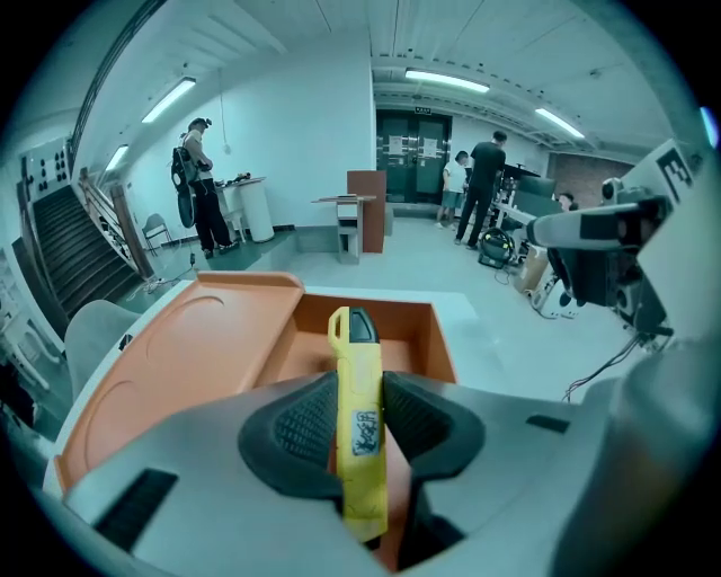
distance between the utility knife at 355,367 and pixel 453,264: 232 centimeters
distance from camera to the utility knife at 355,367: 10 centimeters
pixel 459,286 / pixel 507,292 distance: 61 centimeters
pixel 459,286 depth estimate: 165 centimeters
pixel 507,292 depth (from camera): 155 centimeters
